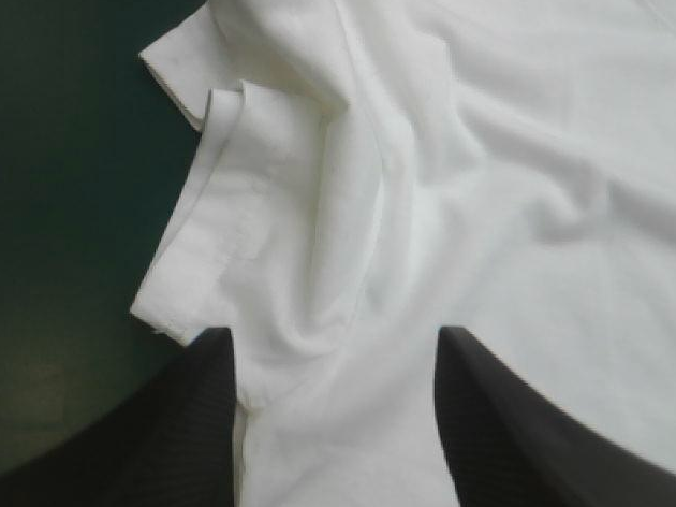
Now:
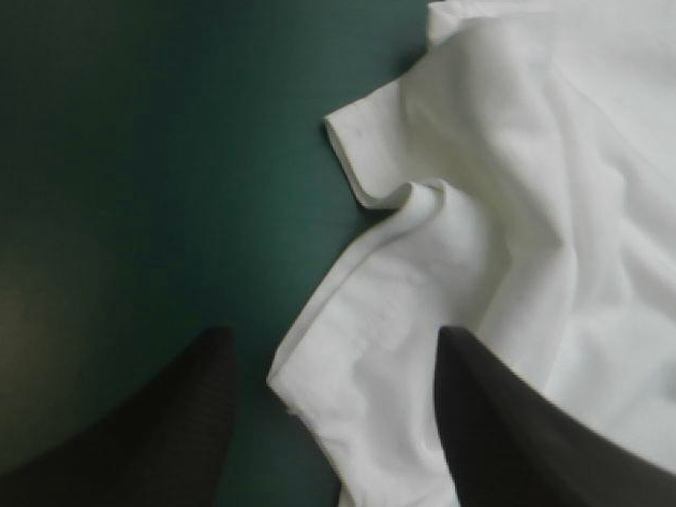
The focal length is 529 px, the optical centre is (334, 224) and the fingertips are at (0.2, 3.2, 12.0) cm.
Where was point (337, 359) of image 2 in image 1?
[199, 277]
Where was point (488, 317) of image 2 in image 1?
[321, 199]
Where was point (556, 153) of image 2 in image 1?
[328, 21]
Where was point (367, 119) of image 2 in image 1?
[182, 47]
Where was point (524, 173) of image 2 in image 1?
[299, 47]
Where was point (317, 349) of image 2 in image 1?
[175, 272]
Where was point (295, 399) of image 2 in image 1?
[158, 319]
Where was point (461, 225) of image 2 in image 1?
[273, 118]
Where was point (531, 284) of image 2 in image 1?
[342, 154]
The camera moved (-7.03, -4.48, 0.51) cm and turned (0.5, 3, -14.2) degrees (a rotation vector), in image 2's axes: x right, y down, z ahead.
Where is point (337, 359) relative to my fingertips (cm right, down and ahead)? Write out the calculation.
Same point in image 1: (199, 277)
Lens distortion: small
Without the rotation = (199, 277) rotated by (-0.5, -3, 14.2) degrees = (160, 244)
Shift in x = 160 - 337 = -177 px
Pixels from centre = 160 - 334 = -174 px
Depth = (focal length × move right - pixels from centre × move ahead) / shift = (529 × (-7.03) - (-174) × 0.51) / (-177) = (-3718.87 - (-88.74)) / (-177) = -3630.13 / (-177) = 20.5 cm
Right of the camera = (x - centre x) × depth / focal length = (337 - 334) × 20.5 / 529 = 0.1 cm
Down from the camera = (y - centre y) × depth / focal length = (359 - 224) × 20.5 / 529 = 5.2 cm
Offset = (right, down, depth) - fingertips = (0.1, 5.2, 20.5) - (0.2, 3.2, 12.0) = (-0.1, 2.0, 8.5) cm
Between the fingers? no
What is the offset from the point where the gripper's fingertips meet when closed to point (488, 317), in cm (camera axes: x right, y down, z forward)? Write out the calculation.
Same point in image 1: (321, 199)
Lens distortion: small
Without the rotation = (321, 199) rotated by (-0.5, -3, 14.2) degrees = (300, 198)
Shift in x = 300 - 488 = -188 px
Pixels from centre = 300 - 334 = -34 px
Depth = (focal length × move right - pixels from centre × move ahead) / shift = (529 × (-7.03) - (-34) × 0.51) / (-188) = (-3718.87 - (-17.34)) / (-188) = -3701.53 / (-188) = 19.7 cm
Right of the camera = (x - centre x) × depth / focal length = (488 - 334) × 19.7 / 529 = 5.7 cm
Down from the camera = (y - centre y) × depth / focal length = (317 - 224) × 19.7 / 529 = 3.5 cm
Offset = (right, down, depth) - fingertips = (5.7, 3.5, 19.7) - (0.2, 3.2, 12.0) = (5.5, 0.3, 7.7) cm
Between the fingers? no
